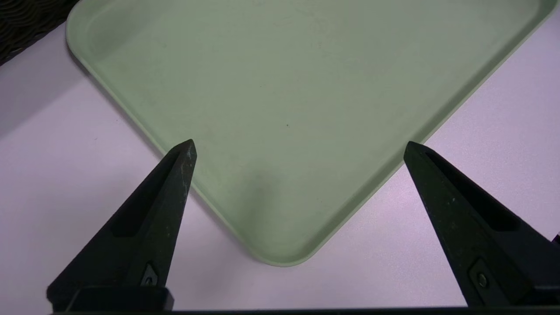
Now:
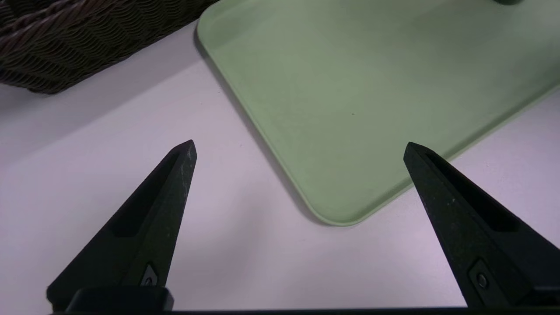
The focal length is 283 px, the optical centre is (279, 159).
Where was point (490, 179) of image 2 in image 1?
hidden
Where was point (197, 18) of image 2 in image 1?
[65, 20]
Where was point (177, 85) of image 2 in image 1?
[57, 117]
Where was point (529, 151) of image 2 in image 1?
[476, 139]
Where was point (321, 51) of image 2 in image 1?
[239, 49]
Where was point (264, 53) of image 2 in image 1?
[166, 60]
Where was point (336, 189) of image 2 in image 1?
[279, 219]
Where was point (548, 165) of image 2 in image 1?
[494, 151]
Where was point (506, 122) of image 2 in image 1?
[452, 111]
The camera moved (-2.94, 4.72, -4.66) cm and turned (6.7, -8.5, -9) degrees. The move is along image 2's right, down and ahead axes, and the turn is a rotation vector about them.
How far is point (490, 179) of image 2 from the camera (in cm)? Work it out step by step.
In image 1: hidden, so can't triangulate
Estimated depth ≈ 25.9 cm
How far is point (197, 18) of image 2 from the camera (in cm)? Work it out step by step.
In image 1: (65, 20)
Lens distortion: small
Without the rotation = (65, 20) rotated by (-6.7, 8.5, 9) degrees = (151, 45)
Disparity in x = 151 − 197 = -46 px
Pixels from centre = 151 − 279 = -128 px
Depth = (focal length × move right − pixels from centre × move ahead) ÷ disparity = (283 × (-2.94) − (-128) × (-4.66)) ÷ (-46) = (-832.02 − 596.48) ÷ (-46) = -1428.5 ÷ (-46) = 31.1 cm
